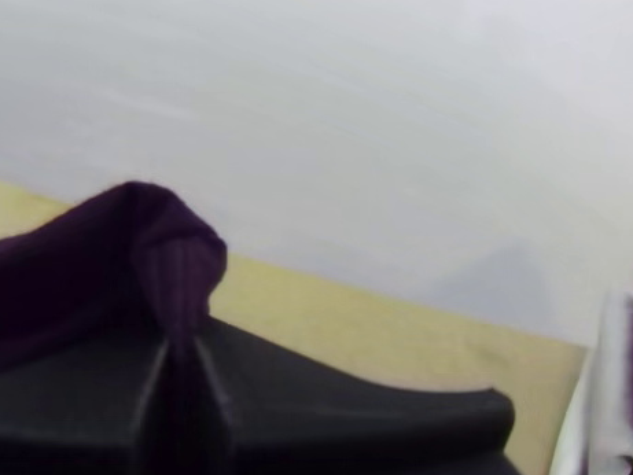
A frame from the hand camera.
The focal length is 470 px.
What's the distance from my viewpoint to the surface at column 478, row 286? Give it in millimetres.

It's roughly 485mm from the lens.

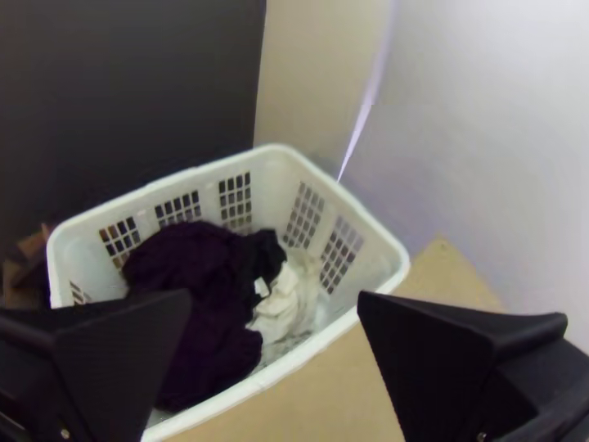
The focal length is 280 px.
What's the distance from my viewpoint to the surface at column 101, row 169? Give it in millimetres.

It's roughly 890mm from the lens.

